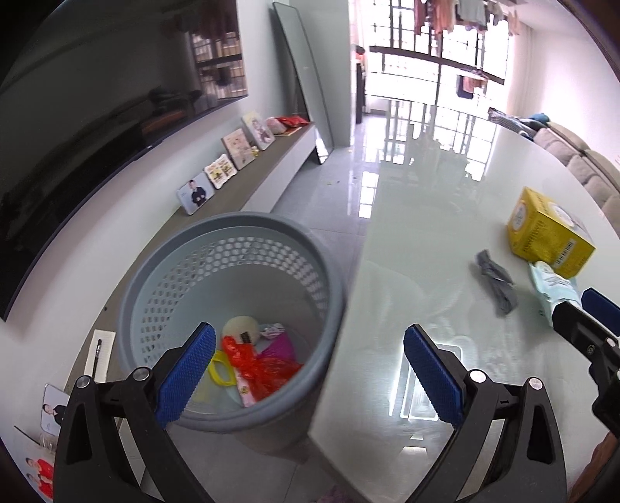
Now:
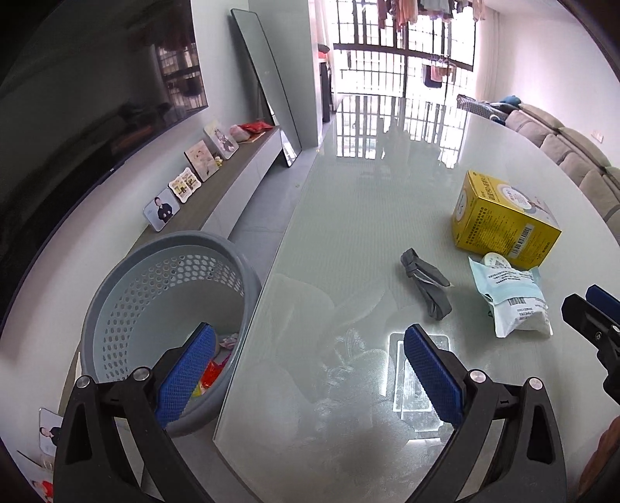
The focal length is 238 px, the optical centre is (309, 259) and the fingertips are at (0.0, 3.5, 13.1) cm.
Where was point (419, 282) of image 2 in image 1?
[492, 279]
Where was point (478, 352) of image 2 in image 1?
[534, 344]
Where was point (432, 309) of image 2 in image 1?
[502, 304]
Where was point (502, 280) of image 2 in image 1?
[554, 283]
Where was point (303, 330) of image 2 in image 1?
[401, 315]
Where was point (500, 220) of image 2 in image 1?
[551, 233]
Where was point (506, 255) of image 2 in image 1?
[551, 264]
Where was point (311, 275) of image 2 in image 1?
[401, 265]
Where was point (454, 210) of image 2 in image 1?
[510, 221]
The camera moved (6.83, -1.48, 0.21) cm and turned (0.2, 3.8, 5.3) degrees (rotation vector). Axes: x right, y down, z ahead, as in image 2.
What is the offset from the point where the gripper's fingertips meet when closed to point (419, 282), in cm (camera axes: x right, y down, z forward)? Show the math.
Same point in image 1: (492, 279)
Lens distortion: too large to triangulate
Depth by eye ≈ 18.2 cm
Right of the camera ≈ 9.1 cm
Down from the camera ≈ 1.9 cm
From the fingertips = (right, down, depth) - fingertips = (9.1, 1.9, 18.2) - (0.0, 3.5, 13.1) = (9.1, -1.6, 5.1) cm
Would closing now pinch that exact spot? no
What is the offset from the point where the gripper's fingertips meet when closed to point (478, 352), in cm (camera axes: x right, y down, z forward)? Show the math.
Same point in image 1: (534, 344)
Lens distortion: too large to triangulate
Depth by eye ≈ 14.4 cm
Right of the camera ≈ 13.5 cm
Down from the camera ≈ 7.5 cm
From the fingertips = (right, down, depth) - fingertips = (13.5, 7.5, 14.4) - (0.0, 3.5, 13.1) = (13.5, 4.0, 1.3) cm
Would closing now pinch that exact spot? no
